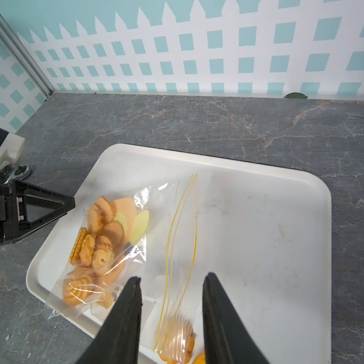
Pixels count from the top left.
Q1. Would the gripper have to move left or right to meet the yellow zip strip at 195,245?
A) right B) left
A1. A)

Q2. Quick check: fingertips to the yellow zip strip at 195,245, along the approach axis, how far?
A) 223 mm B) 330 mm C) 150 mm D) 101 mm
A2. C)

